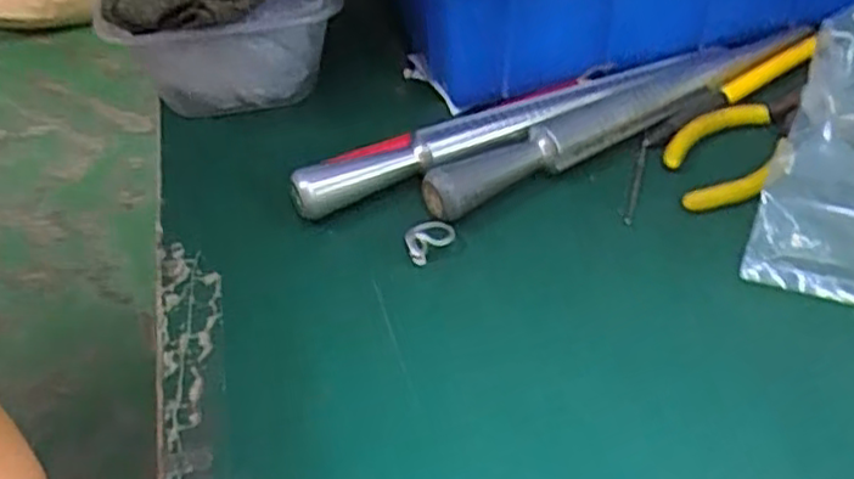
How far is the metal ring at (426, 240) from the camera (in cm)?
33.5
